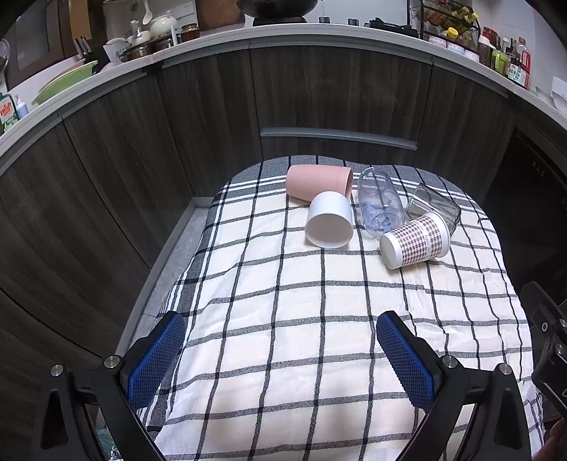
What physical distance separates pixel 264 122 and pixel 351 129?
0.318 m

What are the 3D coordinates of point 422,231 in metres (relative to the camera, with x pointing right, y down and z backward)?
(0.193, -0.002, -0.283)

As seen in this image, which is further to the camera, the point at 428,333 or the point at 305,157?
the point at 305,157

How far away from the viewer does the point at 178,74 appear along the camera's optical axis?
0.661 metres

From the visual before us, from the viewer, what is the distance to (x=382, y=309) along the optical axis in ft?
0.896

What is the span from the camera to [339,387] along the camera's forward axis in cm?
20.7

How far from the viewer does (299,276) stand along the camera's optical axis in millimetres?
316

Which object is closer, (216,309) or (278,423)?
(278,423)

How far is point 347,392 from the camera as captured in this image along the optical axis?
0.662 feet

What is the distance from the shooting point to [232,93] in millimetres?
718

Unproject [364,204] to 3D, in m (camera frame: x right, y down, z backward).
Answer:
(0.130, -0.043, -0.358)

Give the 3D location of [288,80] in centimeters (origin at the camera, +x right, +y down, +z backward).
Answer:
(2.0, -50.5, -66.1)

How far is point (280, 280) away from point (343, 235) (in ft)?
0.358

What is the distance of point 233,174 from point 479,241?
93.3 cm

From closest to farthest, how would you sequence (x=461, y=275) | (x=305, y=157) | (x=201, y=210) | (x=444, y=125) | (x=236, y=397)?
(x=236, y=397) < (x=461, y=275) < (x=305, y=157) < (x=444, y=125) < (x=201, y=210)

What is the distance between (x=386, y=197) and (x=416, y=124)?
1.870 feet

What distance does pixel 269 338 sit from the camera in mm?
255

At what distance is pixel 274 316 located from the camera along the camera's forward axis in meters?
0.276

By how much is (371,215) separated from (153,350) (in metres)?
0.334

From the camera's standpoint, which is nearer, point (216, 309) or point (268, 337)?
point (268, 337)

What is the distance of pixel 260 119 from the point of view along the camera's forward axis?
0.787 meters

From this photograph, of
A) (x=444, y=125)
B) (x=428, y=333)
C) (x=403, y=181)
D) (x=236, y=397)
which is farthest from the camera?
(x=444, y=125)

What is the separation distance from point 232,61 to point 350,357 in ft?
2.820
